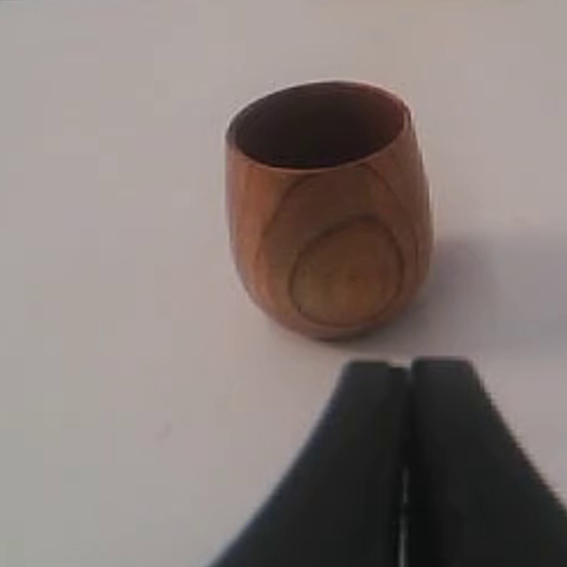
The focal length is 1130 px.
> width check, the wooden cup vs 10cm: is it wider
no
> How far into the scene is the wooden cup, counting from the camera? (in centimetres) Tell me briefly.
From the lens, the wooden cup is about 38cm away.
